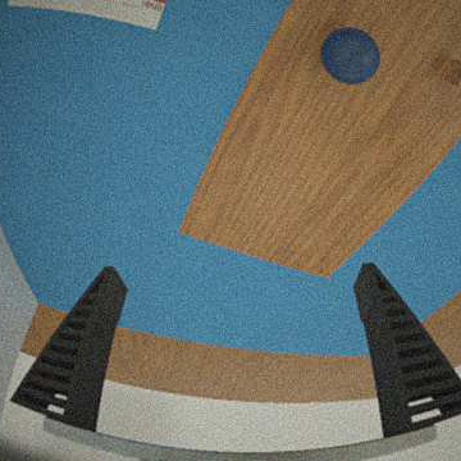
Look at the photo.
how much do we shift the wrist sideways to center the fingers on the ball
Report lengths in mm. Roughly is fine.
90 millimetres right
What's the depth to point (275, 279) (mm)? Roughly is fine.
~516 millimetres
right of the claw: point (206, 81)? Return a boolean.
False
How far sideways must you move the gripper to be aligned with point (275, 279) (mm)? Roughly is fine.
46 millimetres right
